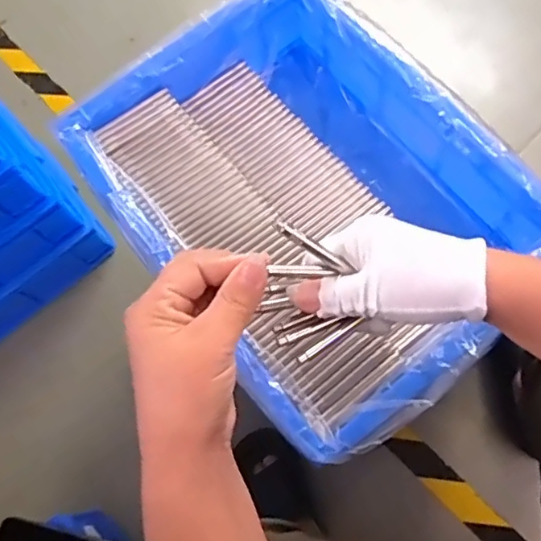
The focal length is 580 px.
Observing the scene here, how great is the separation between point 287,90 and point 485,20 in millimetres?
590

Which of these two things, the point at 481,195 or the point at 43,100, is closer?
the point at 481,195

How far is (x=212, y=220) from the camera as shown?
1.873ft

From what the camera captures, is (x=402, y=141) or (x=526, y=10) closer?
(x=402, y=141)

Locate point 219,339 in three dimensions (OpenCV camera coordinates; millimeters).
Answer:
(-27, 37, 326)

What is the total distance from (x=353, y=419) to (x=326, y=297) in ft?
0.514

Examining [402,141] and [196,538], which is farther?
[402,141]

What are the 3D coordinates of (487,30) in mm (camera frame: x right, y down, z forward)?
(414, -459, 1047)

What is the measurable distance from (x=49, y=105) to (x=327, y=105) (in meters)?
0.618

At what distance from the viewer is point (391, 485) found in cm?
82.5

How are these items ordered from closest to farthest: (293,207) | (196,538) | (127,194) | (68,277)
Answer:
1. (196,538)
2. (127,194)
3. (293,207)
4. (68,277)

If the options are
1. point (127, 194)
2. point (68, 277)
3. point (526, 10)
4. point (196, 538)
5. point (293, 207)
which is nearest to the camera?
point (196, 538)

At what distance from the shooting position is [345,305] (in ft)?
1.120

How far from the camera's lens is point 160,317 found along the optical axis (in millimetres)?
327

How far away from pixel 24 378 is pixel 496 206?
81.1 centimetres

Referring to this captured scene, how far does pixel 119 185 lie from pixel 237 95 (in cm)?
17.5

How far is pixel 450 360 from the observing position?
1.490 ft

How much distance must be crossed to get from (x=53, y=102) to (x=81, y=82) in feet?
0.205

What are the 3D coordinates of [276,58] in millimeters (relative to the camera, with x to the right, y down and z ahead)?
(7, -254, 679)

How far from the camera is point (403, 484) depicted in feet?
2.693

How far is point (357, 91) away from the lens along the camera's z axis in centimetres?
63.2

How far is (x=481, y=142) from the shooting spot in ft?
1.653

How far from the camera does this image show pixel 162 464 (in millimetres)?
316
